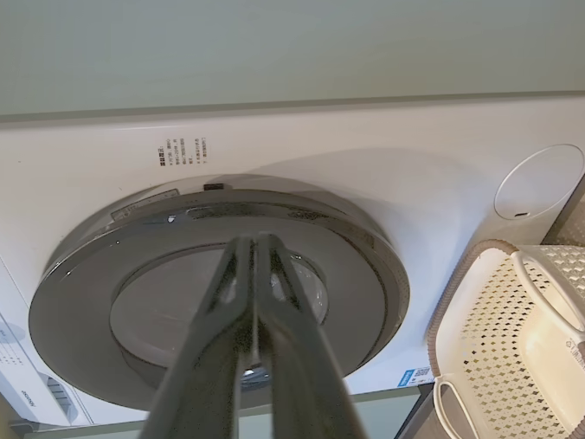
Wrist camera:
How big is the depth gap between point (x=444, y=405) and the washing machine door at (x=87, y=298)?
18.2 cm.
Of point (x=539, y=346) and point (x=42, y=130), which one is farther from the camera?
Point (x=539, y=346).
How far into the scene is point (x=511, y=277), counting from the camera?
59.4 cm.
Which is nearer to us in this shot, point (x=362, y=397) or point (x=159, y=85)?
Point (x=159, y=85).
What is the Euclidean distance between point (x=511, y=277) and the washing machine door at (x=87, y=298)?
54.0 cm.
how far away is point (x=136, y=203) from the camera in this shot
38.2 cm.
